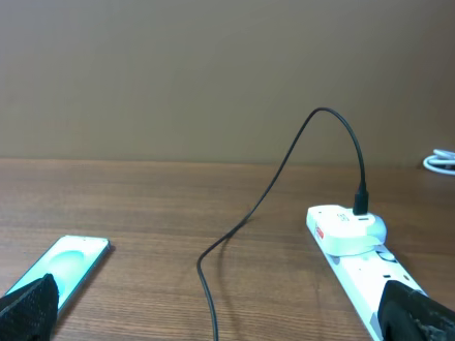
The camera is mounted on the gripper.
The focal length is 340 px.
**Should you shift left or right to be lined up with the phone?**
Left.

